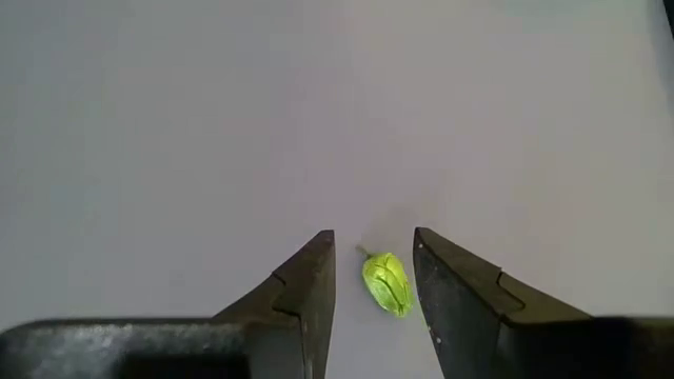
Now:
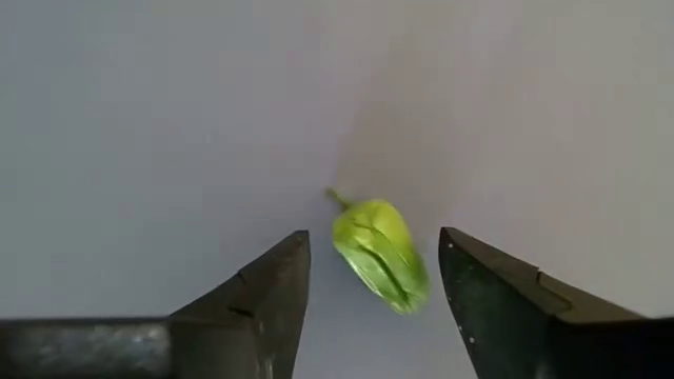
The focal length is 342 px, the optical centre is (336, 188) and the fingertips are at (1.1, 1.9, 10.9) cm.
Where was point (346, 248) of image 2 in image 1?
[370, 278]
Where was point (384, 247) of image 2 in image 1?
[391, 278]
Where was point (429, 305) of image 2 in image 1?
[413, 312]
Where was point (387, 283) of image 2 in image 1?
[391, 298]
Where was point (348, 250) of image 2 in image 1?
[371, 278]
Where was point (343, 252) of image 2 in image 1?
[367, 280]
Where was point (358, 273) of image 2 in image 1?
[374, 294]
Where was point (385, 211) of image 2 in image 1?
[392, 259]
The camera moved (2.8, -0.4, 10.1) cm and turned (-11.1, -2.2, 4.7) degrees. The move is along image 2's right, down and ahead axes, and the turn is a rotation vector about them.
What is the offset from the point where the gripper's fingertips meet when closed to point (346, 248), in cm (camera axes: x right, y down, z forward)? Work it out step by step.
In image 1: (370, 278)
Lens distortion: small
Without the rotation = (370, 278) rotated by (11.1, 2.2, -4.7) degrees = (387, 207)
Disparity in x = 387 - 346 = 41 px
Pixels from centre = 387 - 336 = 51 px
Depth = (focal length * move right - pixels from centre * move ahead) / disparity = (342 * 2.8 - 51 * 10.1) / 41 = (957.6 - 515.1) / 41 = 442.5 / 41 = 10.8 cm
Right of the camera = (x - centre x) * depth / focal length = (346 - 336) * 10.8 / 342 = 0.3 cm
Down from the camera = (y - centre y) * depth / focal length = (248 - 188) * 10.8 / 342 = 1.9 cm
Offset = (right, down, depth) - fingertips = (0.3, 1.9, 10.8) - (1.1, 1.9, 10.9) = (-0.8, 0.0, -0.1) cm
Would closing now pinch that exact spot? yes
